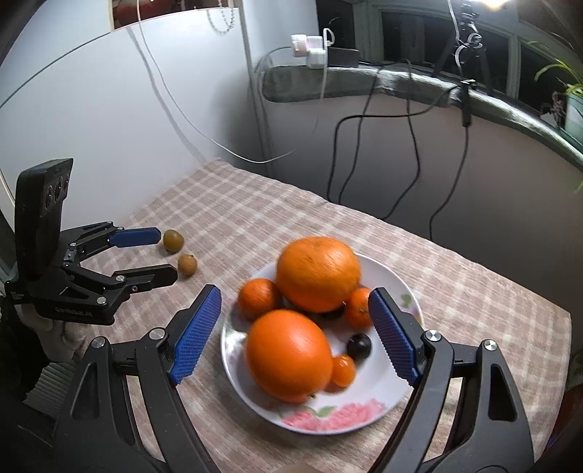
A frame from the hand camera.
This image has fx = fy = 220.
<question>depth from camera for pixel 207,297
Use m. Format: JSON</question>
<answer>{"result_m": 0.099}</answer>
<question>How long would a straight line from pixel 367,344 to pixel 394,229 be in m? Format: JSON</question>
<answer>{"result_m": 0.179}</answer>
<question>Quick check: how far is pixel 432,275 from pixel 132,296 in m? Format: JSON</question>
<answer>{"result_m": 0.394}</answer>
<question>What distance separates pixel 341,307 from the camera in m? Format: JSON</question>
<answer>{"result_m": 0.196}</answer>
